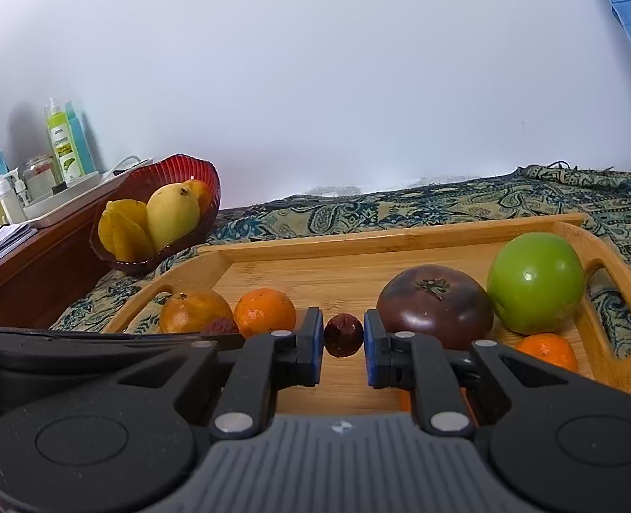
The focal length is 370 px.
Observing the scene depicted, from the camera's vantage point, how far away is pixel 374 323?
4.73 inches

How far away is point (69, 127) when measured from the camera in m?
0.603

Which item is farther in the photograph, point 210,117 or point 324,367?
point 210,117

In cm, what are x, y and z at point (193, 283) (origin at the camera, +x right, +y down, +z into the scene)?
(-11.5, 2.7, 33.5)

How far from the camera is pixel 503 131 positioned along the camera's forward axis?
1.652 ft

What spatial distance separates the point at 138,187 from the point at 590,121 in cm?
75.8

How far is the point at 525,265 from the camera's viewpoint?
172 millimetres

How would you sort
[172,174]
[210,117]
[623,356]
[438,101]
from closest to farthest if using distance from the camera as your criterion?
[623,356] < [438,101] < [172,174] < [210,117]

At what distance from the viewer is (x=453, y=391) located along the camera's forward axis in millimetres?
68

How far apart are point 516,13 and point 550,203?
1.029ft

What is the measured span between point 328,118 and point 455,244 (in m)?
0.367

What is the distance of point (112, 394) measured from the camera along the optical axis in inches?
2.47

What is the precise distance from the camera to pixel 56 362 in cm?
7.1

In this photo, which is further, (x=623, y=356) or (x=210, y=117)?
(x=210, y=117)

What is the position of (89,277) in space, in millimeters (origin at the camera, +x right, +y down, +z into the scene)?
(-370, 41, 523)

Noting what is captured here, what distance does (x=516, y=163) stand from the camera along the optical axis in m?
0.519

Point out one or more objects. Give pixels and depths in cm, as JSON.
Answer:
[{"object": "tray", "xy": [336, 279], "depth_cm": 30.5}, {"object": "purple fruit", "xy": [435, 305], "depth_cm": 17.8}]

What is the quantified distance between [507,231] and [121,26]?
0.789m
